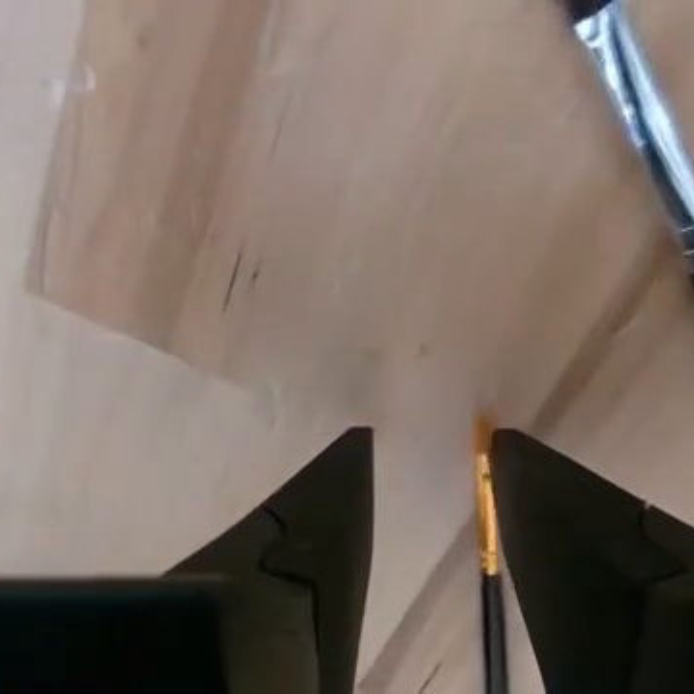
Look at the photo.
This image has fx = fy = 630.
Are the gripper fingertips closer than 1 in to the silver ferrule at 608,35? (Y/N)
N.
